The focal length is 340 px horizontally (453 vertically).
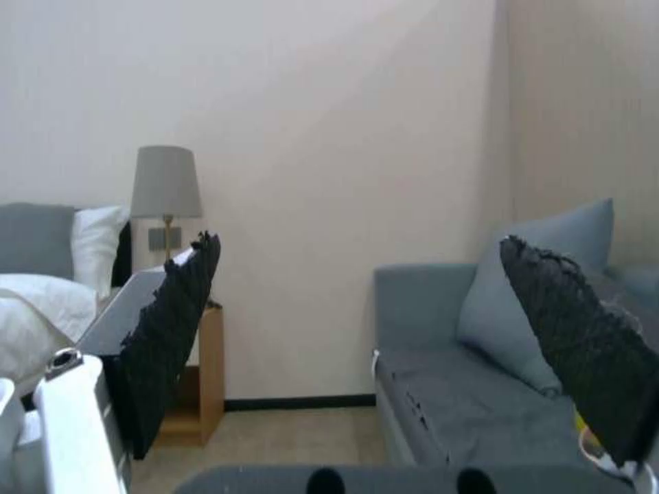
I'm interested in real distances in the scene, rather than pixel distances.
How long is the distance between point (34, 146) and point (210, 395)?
139.0 centimetres

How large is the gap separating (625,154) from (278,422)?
165.2 centimetres

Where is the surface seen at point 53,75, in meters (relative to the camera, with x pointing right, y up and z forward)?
(-1.467, 0.694, 1.767)

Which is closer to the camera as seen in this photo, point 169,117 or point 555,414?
point 555,414

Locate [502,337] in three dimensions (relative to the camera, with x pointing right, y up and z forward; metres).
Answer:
(0.614, -0.237, 1.182)

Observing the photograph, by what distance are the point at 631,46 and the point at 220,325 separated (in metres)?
1.876

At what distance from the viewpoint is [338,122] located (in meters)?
1.799

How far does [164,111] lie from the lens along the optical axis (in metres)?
1.785

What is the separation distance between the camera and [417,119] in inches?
70.94

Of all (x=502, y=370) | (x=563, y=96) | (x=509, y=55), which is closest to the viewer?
(x=502, y=370)

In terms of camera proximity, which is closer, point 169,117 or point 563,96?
point 563,96

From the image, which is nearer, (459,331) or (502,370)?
(502,370)

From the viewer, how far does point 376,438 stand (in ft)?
4.932

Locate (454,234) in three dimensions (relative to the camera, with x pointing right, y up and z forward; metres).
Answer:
(0.680, 0.058, 1.818)

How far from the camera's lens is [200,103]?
70.34 inches

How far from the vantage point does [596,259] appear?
3.317 ft

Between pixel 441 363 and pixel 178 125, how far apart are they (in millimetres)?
1579

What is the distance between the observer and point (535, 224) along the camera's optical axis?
124.4 cm

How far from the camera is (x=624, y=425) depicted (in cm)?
7.5

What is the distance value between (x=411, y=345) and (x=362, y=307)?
0.322 meters

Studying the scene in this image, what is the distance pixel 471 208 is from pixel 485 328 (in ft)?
2.239

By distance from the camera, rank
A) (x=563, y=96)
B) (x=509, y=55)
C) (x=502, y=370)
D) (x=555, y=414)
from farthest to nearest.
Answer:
(x=509, y=55)
(x=563, y=96)
(x=502, y=370)
(x=555, y=414)

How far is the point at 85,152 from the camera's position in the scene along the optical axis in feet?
5.847
